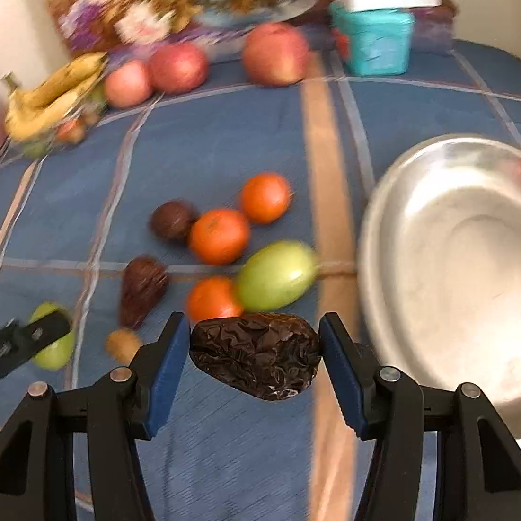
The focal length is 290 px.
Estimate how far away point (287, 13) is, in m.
0.28
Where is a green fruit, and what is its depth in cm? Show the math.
Location: (280, 272)
Opposite edges: (236, 289), (317, 260)
Size in pixels = sqrt((317 - 236)**2 + (289 - 260)**2) = 86 px
Actual size ~ 5.0 cm
Depth = focal length * actual size / size in pixels = 290 * 5.0 / 86 = 16.9 cm
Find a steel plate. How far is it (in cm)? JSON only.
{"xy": [483, 274], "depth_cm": 15.7}
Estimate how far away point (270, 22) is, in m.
0.29
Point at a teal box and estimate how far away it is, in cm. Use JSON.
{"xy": [372, 39], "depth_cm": 22.8}
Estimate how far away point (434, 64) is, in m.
0.27
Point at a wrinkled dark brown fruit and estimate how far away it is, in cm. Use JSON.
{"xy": [267, 356], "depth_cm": 9.7}
